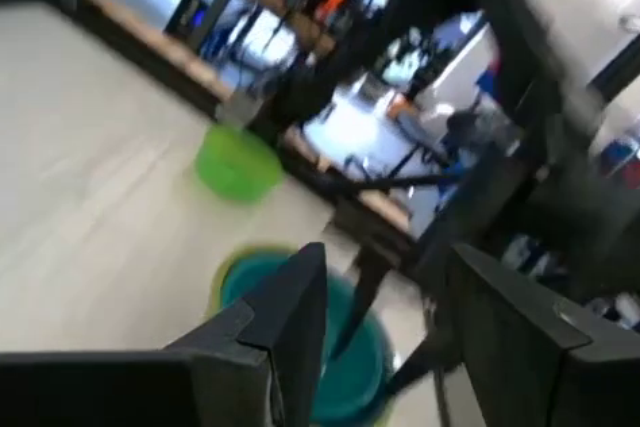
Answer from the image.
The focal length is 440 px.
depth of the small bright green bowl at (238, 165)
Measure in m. About 0.556 m
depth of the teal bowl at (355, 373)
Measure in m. About 0.351 m
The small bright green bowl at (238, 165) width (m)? About 0.106 m
